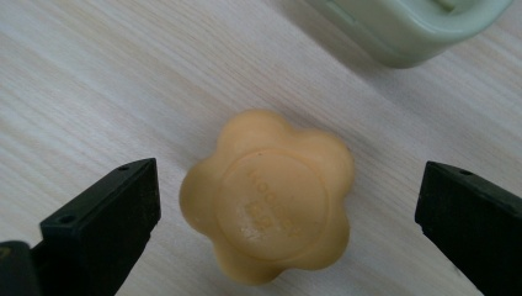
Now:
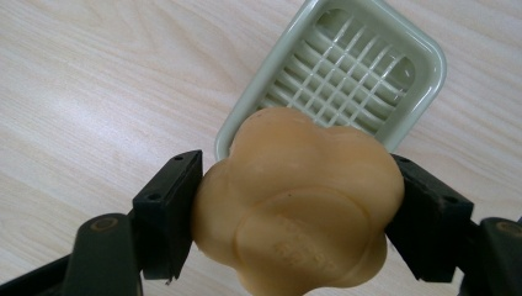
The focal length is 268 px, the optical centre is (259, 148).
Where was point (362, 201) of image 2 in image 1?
moved
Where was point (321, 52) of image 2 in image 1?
out of view
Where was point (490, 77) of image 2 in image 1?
out of view
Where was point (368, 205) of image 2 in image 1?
moved
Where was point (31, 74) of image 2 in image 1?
out of view
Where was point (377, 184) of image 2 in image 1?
moved
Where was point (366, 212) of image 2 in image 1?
moved
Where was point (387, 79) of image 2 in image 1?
out of view
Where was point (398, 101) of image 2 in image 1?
out of view
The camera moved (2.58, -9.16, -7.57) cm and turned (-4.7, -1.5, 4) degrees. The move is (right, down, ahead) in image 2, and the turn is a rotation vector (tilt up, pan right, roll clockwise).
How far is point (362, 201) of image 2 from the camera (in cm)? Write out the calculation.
In image 1: it moved, so can't triangulate
Depth ≈ 7.0 cm
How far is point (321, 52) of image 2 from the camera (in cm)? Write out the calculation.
In image 1: out of view, so can't triangulate
Depth ≈ 15.6 cm
